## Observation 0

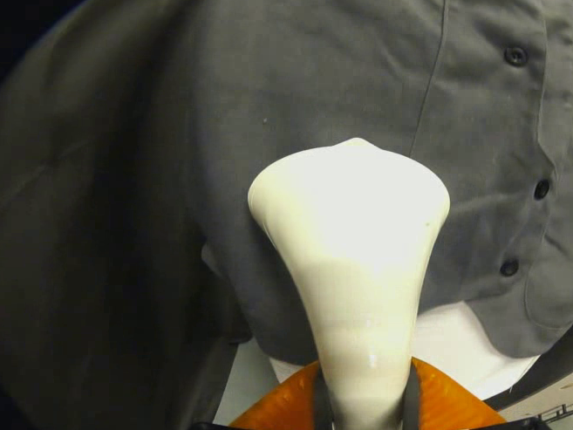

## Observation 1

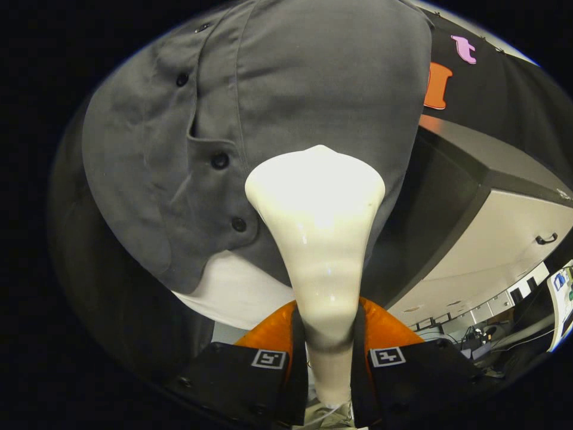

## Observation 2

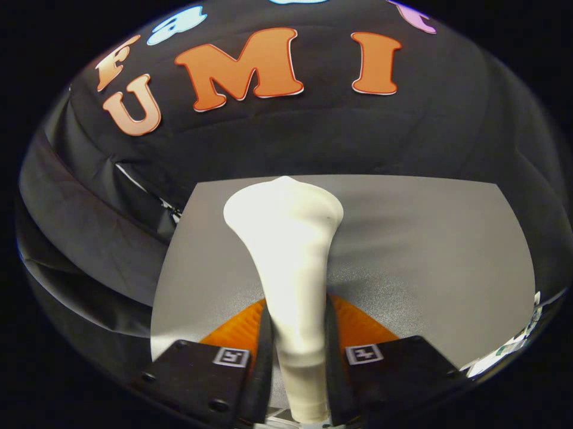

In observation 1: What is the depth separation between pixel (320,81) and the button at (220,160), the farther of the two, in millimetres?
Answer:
45 millimeters
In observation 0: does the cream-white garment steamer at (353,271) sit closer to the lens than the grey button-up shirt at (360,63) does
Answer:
yes
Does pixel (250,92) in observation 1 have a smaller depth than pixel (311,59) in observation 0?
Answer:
yes
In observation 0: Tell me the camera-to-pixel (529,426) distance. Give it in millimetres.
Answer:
36 millimeters
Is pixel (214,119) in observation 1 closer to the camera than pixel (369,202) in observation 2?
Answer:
yes
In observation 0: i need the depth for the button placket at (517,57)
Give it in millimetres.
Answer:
108 millimeters
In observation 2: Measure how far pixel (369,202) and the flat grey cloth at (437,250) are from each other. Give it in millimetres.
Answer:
104 millimeters
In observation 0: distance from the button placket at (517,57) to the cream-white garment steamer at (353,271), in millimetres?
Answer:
181 millimeters
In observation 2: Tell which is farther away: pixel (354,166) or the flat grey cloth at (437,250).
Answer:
pixel (354,166)
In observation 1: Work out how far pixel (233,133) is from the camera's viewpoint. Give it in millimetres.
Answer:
136 millimeters
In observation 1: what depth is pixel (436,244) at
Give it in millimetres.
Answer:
134 millimeters
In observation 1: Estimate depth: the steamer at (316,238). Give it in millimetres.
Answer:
111 millimeters
